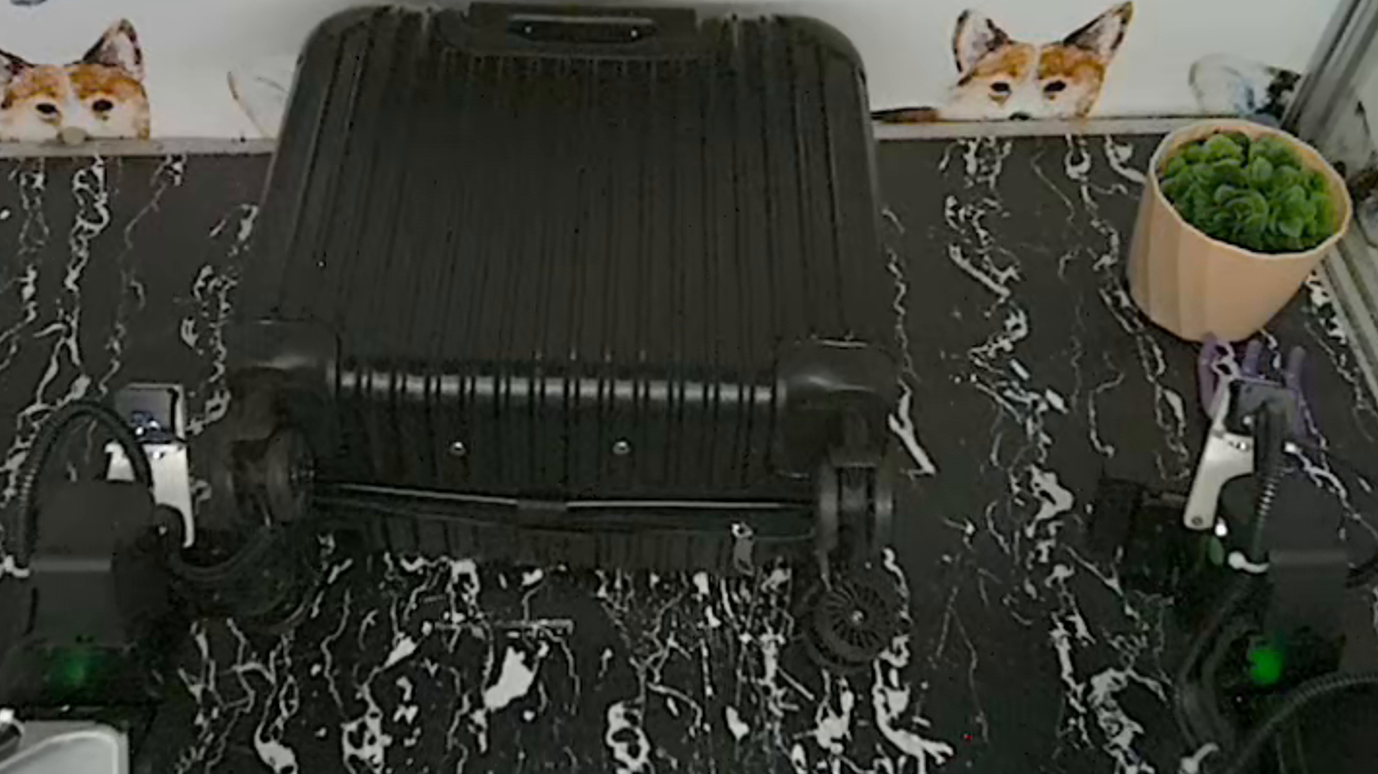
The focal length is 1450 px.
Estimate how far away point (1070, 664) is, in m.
0.93
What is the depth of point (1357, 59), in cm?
119.7
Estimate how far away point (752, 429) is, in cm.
81.7
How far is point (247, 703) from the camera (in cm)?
92.4
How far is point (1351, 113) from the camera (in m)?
1.24
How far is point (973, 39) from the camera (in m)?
1.23
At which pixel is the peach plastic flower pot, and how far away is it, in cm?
(1200, 288), 103.9 cm
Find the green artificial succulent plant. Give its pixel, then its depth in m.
(1250, 191), 1.047 m
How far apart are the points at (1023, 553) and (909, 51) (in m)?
0.45
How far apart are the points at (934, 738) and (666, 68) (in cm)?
46.6
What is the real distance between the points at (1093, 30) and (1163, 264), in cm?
25.9
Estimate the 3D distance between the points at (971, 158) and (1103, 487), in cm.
41.7
